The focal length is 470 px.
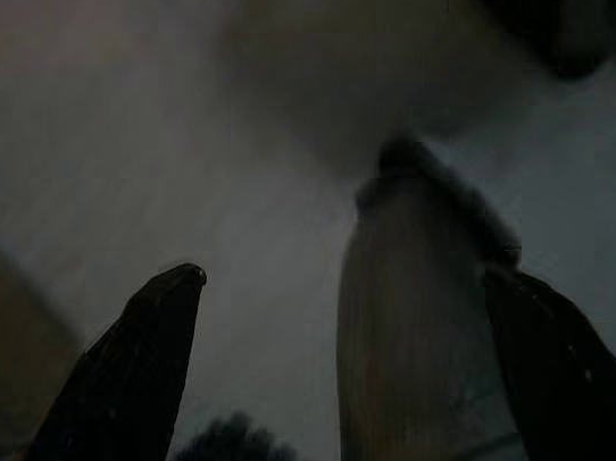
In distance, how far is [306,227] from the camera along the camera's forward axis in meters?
0.596

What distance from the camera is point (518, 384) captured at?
9.1cm

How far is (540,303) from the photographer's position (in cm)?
8.6

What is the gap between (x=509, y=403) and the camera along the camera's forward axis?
95 mm

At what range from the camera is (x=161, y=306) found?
83mm

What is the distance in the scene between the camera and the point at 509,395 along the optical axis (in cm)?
9.5

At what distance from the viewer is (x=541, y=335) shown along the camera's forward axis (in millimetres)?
85

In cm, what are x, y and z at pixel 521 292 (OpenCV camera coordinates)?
(4.3, 1.2, 9.2)

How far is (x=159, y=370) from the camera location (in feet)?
0.267

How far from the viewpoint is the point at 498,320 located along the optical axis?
4.05 inches
